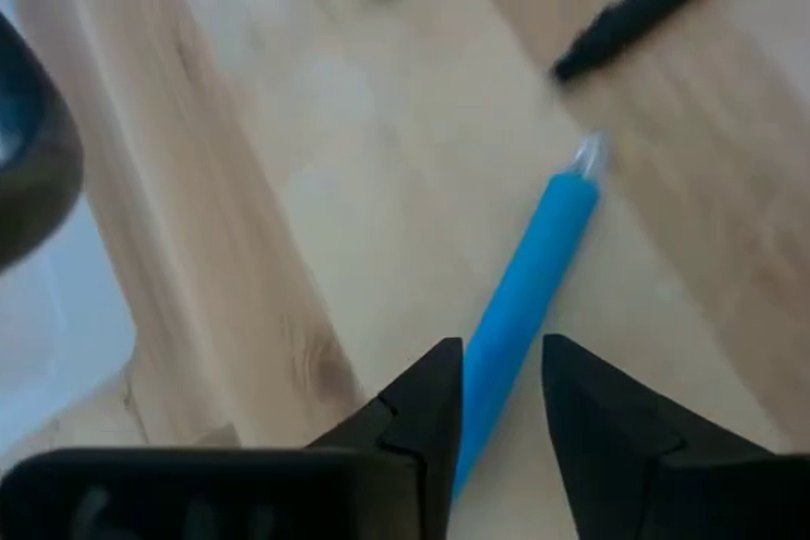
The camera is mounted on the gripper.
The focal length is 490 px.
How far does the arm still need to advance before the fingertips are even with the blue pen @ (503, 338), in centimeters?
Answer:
1.0cm.
